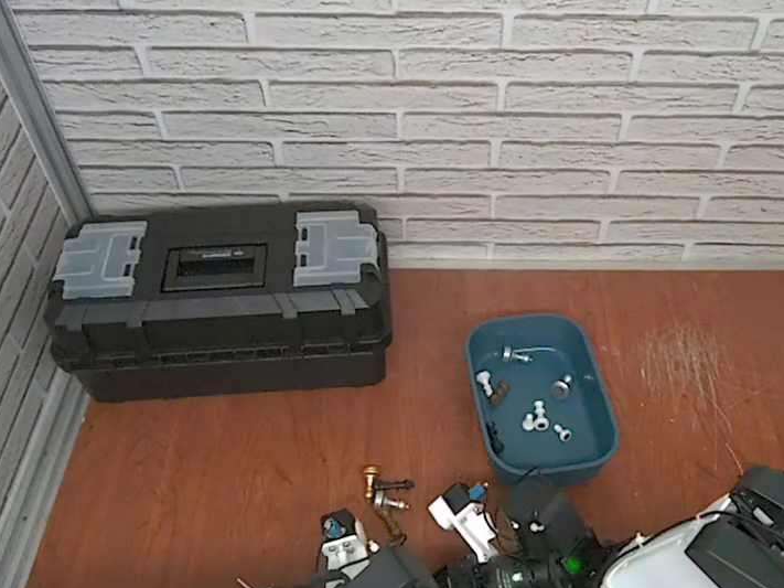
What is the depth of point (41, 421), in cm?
109.7
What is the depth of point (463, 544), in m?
0.846
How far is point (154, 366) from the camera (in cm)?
97.9
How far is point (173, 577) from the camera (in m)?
0.923
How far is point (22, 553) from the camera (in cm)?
95.4
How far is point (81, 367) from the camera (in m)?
0.976
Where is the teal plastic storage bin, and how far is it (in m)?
(548, 410), 1.057 m
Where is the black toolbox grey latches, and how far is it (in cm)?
(162, 300), 94.8 cm
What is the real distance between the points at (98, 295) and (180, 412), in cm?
20.2
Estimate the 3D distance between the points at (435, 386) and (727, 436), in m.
0.391
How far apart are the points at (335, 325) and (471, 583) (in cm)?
34.1
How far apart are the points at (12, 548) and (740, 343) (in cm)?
100.4
